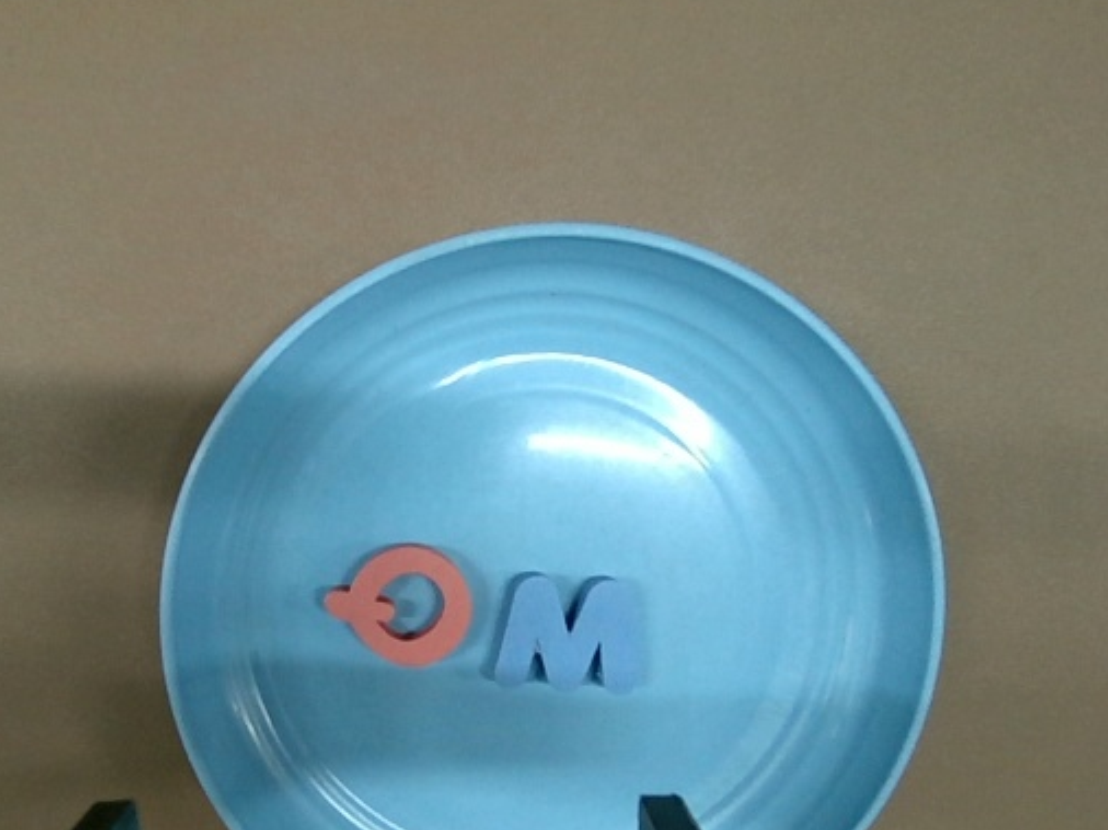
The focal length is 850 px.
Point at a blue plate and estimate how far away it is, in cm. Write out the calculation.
Location: (793, 410)
Opposite edges: (203, 781), (899, 422)
Size in the image = √((899 - 203)² + (781 - 422)²) = 783 px
Physical size ≈ 19.7 cm
Distance = focal length × physical size / size in the image = 850 × 19.7 / 783 = 21.4 cm
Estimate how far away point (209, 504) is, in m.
0.212
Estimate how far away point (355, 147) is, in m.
0.224
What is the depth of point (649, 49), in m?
0.223
